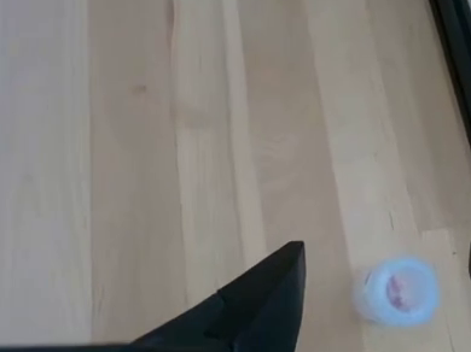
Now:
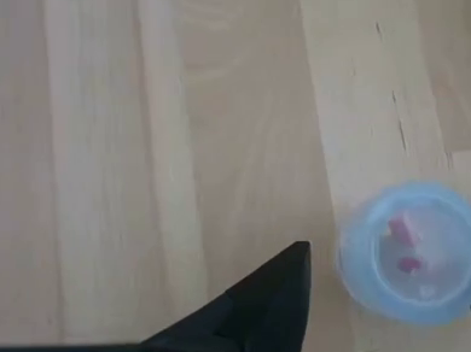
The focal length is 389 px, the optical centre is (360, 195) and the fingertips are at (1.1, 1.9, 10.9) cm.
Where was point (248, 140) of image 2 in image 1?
[299, 229]
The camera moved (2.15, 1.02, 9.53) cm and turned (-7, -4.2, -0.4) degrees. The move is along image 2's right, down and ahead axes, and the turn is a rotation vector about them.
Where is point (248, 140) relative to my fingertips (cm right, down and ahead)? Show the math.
Same point in image 1: (299, 229)
Lens distortion: small
With the camera's turn undone = (299, 229) rotated by (7, 4.2, 0.4) degrees = (328, 181)
Disparity in x = 328 − 248 = 80 px
Pixels from centre = 328 − 360 = -32 px
Depth = (focal length × move right − pixels from centre × move ahead) ÷ disparity = (389 × 2.15 − (-32) × 9.53) ÷ 80 = (836.35 − (-304.96)) ÷ 80 = 1141.31 ÷ 80 = 14.3 cm
Right of the camera = (x − centre x) × depth ÷ focal length = (248 − 360) × 14.3 ÷ 389 = -4.1 cm
Down from the camera = (y − centre y) × depth ÷ focal length = (140 − 195) × 14.3 ÷ 389 = -2.0 cm
Offset = (right, down, depth) − fingertips = (-4.1, -2.0, 14.3) − (1.1, 1.9, 10.9) = (-5.2, -3.9, 3.4) cm
Is that point where the fingertips would close? no
